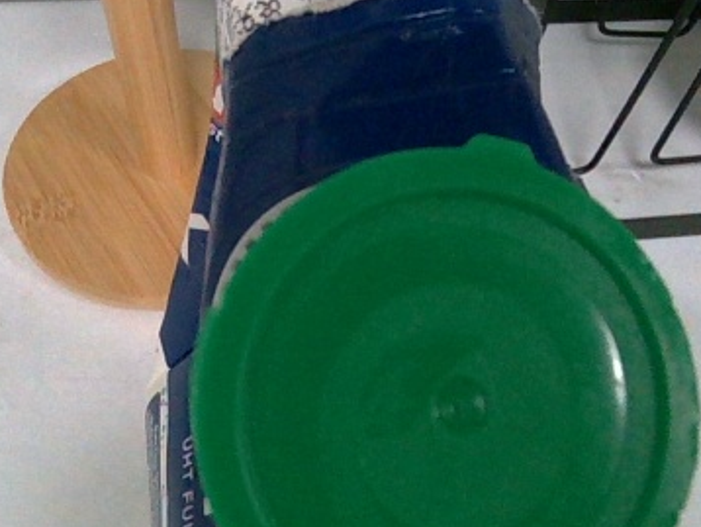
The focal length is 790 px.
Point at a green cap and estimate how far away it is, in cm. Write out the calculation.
Pixel: (445, 404)
Edge pixels: (194, 422), (698, 422)
Apparent size = 698 - 194 = 504 px
Actual size: about 3.5 cm
Distance = focal length * actual size / apparent size = 790 * 3.5 / 504 = 5.5 cm
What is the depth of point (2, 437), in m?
0.25
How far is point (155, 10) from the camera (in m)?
0.23
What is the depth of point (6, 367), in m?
0.27
